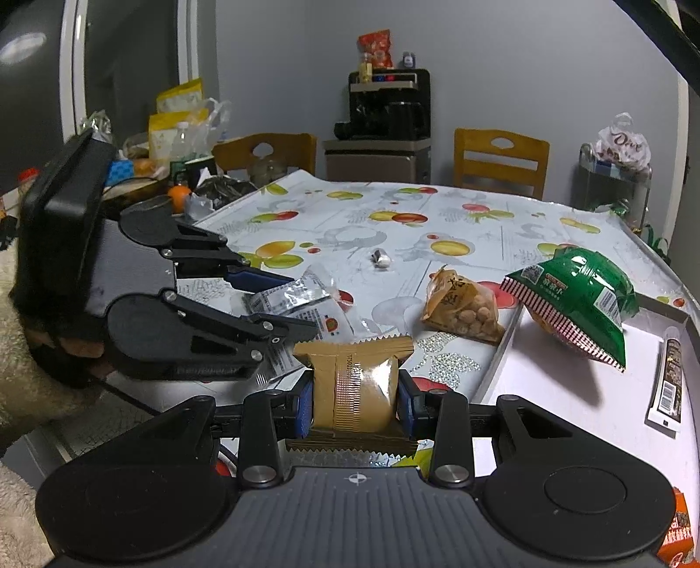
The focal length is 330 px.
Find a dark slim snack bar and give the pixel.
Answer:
(668,380)

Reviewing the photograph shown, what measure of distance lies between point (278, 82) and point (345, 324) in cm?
160.1

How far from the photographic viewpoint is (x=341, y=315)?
237 millimetres

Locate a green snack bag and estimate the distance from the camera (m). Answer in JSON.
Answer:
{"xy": [578, 302], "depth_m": 0.195}

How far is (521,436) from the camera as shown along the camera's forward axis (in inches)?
2.60

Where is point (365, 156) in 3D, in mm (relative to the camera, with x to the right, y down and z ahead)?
(34, -584, 1231)

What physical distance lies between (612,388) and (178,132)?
101.8cm

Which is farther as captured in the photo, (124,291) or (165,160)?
(165,160)

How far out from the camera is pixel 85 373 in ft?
0.544

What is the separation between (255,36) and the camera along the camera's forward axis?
3.560ft

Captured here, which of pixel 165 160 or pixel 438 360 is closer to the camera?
pixel 438 360

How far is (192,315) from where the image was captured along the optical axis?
16.5 centimetres

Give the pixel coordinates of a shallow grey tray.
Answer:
(495, 363)

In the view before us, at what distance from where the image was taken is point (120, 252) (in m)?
0.154

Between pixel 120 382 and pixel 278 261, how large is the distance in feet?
0.824

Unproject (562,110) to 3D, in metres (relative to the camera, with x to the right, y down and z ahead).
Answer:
(0.931, -0.865, 1.075)

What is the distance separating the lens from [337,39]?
4.278 feet

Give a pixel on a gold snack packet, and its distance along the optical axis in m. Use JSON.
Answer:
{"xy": [357, 385], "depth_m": 0.125}

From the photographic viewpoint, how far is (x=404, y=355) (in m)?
0.138

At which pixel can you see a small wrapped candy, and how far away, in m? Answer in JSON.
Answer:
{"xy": [382, 258], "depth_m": 0.387}

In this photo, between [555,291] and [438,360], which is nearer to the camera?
[555,291]

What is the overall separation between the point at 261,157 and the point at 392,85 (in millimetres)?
743
